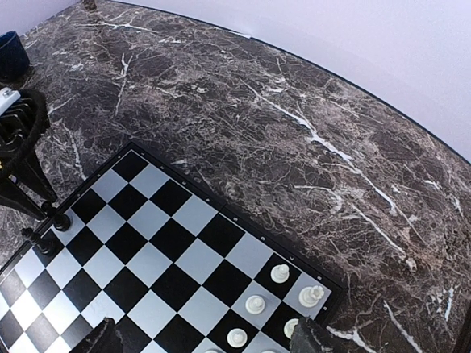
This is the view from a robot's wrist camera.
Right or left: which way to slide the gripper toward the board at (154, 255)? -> Left.
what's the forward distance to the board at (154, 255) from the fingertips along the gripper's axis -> 13.3 cm.
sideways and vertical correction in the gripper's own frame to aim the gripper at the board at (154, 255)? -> Left: 4.7 cm and down: 6.8 cm.
